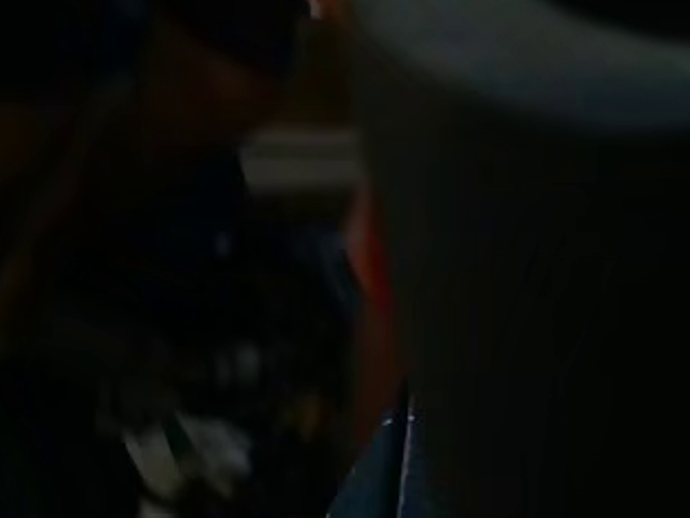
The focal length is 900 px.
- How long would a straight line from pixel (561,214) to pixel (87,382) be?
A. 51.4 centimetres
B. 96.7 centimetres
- B. 96.7 centimetres
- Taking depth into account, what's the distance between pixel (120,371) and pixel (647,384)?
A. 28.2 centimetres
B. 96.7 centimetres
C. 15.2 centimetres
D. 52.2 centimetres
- B. 96.7 centimetres
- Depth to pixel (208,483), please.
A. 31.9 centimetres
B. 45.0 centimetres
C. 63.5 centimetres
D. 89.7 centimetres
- D. 89.7 centimetres
